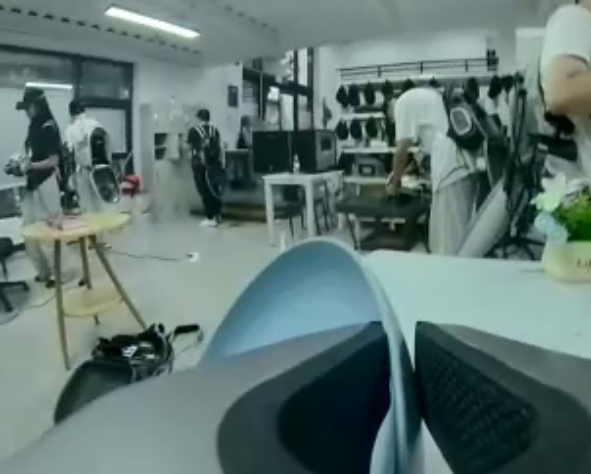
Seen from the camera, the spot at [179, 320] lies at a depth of 2.07 meters.
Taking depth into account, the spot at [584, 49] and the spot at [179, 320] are 2.46 meters apart.
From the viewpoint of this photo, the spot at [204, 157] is 4.10 meters away.
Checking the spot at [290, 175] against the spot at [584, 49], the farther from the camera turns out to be the spot at [290, 175].
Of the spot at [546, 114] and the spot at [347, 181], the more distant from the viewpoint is the spot at [347, 181].
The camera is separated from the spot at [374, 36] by 3.43 meters.
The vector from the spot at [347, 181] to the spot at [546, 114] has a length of 2.98 meters.
